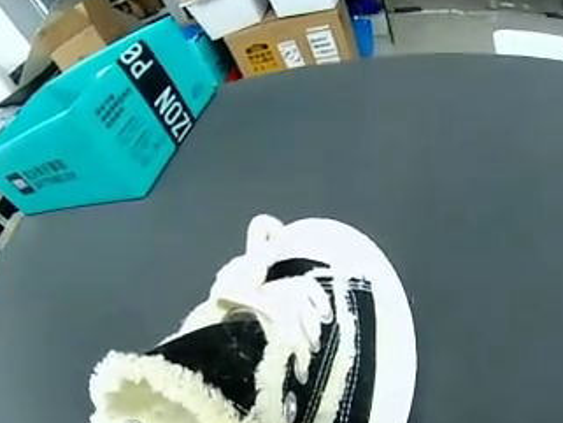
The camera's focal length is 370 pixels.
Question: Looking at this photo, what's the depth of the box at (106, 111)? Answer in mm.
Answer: 364

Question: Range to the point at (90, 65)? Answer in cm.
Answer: 54.6

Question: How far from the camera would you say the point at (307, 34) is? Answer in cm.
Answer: 144.3

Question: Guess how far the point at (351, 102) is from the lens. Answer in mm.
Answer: 408

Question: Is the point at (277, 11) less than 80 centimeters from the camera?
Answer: No

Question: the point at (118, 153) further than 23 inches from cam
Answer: No

